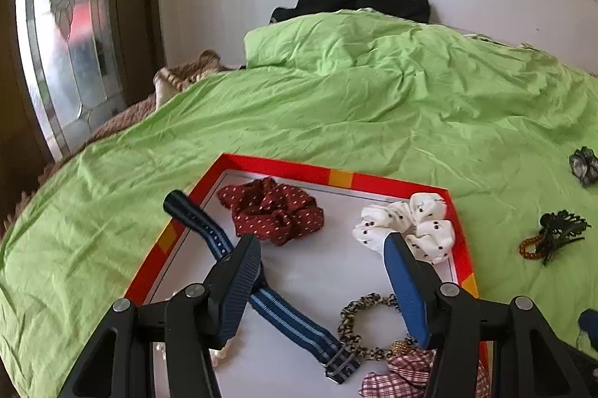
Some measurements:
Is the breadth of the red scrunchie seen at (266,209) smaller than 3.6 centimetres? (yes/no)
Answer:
no
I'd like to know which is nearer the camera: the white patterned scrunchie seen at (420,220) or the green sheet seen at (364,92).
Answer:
the white patterned scrunchie
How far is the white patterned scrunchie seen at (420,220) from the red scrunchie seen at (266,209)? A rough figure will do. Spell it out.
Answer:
fourteen centimetres
